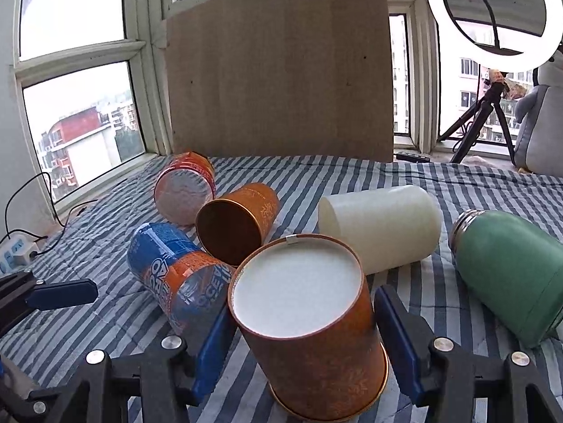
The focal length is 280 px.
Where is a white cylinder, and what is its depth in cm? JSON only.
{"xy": [390, 226], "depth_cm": 20.6}
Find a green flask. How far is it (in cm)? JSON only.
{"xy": [520, 271], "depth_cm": 14.2}
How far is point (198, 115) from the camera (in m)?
0.613
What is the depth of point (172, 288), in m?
0.161
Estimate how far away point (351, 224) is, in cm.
20.1
